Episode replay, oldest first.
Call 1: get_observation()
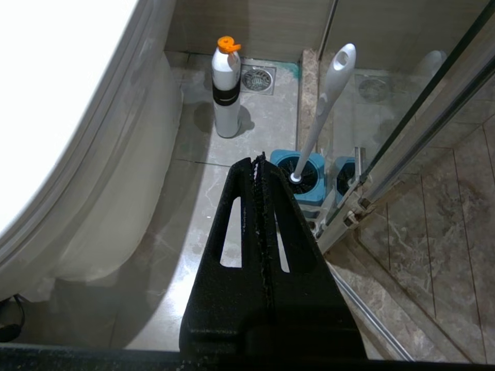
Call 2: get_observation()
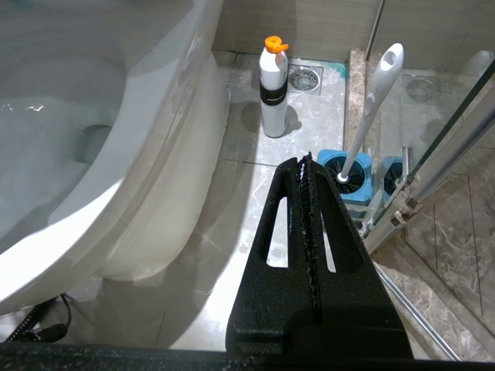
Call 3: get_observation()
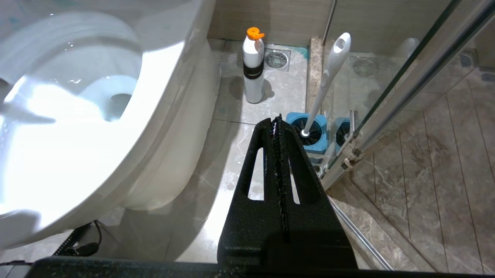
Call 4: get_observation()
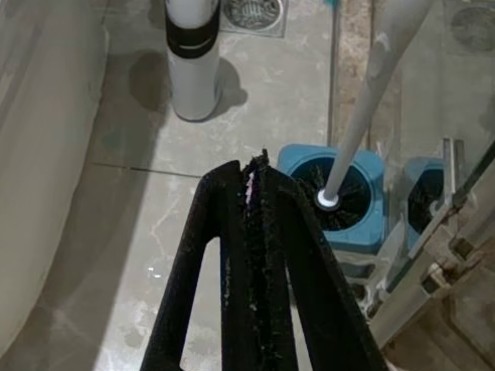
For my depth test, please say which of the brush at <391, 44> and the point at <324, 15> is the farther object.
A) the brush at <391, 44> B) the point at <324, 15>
B) the point at <324, 15>
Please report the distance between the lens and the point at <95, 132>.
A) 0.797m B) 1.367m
A) 0.797m
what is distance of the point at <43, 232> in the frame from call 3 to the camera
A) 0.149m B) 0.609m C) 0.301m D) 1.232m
C) 0.301m
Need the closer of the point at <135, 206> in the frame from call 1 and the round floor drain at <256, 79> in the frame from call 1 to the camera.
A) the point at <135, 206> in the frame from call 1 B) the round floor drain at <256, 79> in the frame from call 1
A) the point at <135, 206> in the frame from call 1
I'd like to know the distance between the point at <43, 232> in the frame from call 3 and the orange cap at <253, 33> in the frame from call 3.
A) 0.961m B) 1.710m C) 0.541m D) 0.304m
C) 0.541m
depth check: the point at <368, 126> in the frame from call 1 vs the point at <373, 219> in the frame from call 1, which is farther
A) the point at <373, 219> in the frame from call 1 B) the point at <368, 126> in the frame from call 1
A) the point at <373, 219> in the frame from call 1
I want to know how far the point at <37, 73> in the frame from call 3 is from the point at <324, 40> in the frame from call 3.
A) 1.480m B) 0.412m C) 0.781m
C) 0.781m
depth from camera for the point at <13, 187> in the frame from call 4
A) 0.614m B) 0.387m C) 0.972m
A) 0.614m
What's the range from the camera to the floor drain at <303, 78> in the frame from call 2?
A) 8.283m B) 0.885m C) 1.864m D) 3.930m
B) 0.885m
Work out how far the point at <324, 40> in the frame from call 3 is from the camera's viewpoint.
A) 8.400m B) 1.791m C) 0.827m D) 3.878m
C) 0.827m
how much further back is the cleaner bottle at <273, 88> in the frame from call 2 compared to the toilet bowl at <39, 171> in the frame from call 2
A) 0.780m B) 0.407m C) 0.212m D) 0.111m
D) 0.111m
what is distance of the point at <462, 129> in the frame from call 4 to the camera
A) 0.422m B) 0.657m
A) 0.422m
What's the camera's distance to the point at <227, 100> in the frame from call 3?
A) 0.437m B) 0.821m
B) 0.821m
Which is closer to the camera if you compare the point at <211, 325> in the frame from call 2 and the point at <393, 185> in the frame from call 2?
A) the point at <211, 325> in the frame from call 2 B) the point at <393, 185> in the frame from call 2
B) the point at <393, 185> in the frame from call 2
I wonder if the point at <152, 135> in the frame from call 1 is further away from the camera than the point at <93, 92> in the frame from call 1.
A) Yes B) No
A) Yes
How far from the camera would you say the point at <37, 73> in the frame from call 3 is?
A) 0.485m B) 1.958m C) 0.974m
A) 0.485m
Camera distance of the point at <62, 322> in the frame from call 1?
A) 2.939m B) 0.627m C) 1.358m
B) 0.627m
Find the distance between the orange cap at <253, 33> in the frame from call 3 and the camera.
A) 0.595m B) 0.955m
A) 0.595m
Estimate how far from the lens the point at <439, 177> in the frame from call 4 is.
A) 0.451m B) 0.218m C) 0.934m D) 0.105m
A) 0.451m
